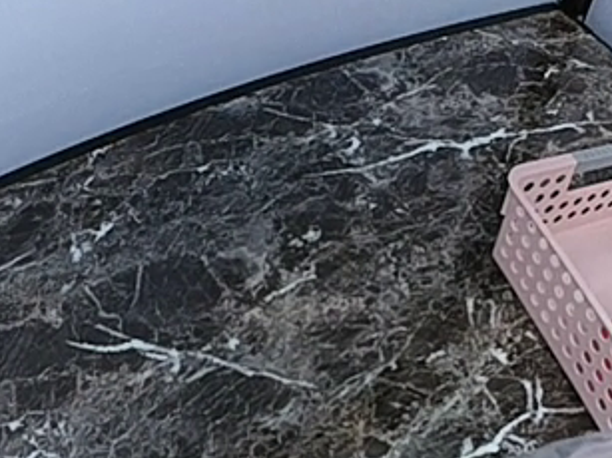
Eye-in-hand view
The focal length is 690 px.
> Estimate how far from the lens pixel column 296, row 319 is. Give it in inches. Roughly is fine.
18 inches
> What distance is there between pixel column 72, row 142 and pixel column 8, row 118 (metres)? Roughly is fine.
0.07 metres
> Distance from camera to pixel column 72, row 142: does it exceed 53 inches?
No
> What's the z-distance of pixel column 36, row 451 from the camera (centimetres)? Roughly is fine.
39 centimetres
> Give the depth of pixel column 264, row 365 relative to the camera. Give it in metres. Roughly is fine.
0.44 metres
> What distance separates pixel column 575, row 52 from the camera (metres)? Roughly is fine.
0.71 metres
